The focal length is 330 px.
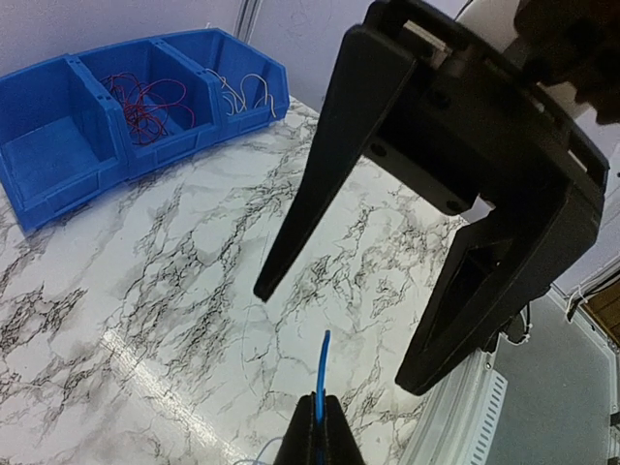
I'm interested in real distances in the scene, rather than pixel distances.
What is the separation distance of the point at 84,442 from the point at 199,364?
0.144 m

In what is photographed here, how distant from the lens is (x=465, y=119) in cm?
8.5

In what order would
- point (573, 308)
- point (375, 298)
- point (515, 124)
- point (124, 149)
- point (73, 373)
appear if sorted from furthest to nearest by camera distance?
point (573, 308) → point (375, 298) → point (124, 149) → point (73, 373) → point (515, 124)

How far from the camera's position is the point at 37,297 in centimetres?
26.3

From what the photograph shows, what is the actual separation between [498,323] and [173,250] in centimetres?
35.7

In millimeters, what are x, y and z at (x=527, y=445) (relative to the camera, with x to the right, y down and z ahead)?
(316, 308, 351)

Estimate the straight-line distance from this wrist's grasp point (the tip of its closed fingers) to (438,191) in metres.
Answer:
0.093

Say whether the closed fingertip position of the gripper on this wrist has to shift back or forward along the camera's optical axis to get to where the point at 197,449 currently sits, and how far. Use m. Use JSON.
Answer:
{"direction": "forward", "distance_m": 0.153}

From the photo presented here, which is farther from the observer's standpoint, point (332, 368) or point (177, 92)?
point (177, 92)

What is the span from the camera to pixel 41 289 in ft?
0.884

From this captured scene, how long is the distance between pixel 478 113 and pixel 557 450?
58.9 cm

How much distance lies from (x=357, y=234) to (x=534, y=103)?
401 mm

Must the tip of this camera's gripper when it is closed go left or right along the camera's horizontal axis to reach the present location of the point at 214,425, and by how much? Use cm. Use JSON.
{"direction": "left", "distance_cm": 9.7}

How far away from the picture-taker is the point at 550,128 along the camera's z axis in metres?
0.080

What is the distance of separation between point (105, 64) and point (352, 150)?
1.802 feet

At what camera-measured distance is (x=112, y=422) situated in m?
0.230

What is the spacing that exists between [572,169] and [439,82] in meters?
0.050

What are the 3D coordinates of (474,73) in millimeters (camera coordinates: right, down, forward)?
(45, -48, 78)

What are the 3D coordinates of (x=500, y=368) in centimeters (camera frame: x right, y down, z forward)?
(28.3, 19.9, 42.2)

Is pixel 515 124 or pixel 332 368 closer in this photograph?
pixel 515 124

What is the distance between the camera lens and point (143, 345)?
0.287 metres

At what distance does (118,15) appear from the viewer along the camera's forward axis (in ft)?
1.307

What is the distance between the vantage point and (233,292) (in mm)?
359

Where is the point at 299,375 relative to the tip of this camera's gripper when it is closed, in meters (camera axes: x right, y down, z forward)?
(-0.018, 0.092, 0.234)

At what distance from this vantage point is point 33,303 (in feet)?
0.844

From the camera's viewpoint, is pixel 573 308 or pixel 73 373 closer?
pixel 73 373

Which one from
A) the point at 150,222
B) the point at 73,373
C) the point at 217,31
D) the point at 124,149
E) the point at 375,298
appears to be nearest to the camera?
the point at 73,373
